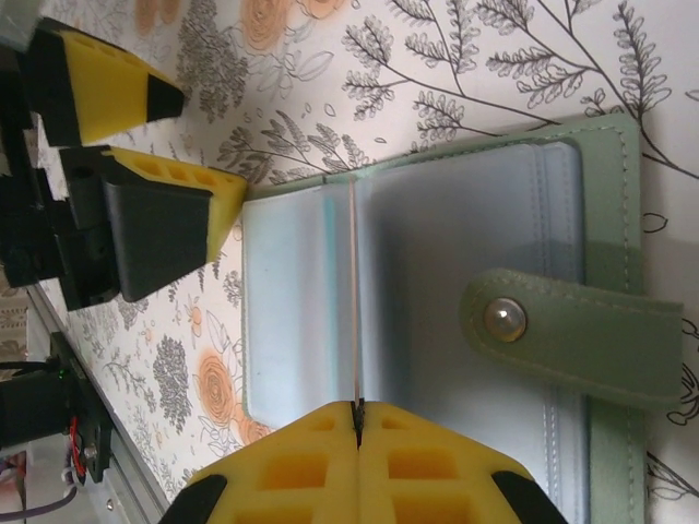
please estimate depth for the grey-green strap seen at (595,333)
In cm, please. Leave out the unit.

9.2

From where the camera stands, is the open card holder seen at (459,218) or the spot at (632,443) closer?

spot at (632,443)

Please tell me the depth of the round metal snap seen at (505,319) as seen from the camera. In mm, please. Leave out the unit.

106

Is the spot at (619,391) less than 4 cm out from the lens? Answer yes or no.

no

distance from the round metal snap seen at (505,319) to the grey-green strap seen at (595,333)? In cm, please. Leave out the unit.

2.1

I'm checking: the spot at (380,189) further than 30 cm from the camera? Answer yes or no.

no

